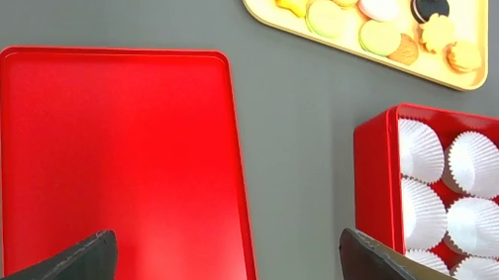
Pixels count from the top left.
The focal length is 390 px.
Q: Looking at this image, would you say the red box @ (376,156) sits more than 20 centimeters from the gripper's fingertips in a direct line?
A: yes
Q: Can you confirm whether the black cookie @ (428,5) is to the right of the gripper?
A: yes
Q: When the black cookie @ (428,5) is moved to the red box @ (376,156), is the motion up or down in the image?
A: down
